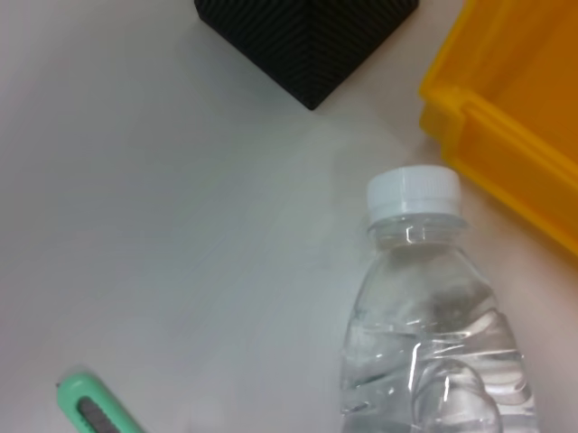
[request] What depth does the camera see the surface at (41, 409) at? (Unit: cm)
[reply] 20.7 cm.
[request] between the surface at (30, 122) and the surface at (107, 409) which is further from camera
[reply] The surface at (30, 122).
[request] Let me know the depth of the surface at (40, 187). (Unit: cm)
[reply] 23.2 cm.
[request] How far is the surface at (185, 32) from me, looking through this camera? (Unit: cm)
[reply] 24.9 cm.
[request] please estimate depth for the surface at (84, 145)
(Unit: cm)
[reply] 23.6 cm.
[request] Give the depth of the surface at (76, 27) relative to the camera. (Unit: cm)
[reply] 25.3 cm.
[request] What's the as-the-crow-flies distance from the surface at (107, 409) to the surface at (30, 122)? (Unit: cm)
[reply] 12.7 cm.
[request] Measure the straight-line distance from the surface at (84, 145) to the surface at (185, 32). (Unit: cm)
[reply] 6.8 cm.
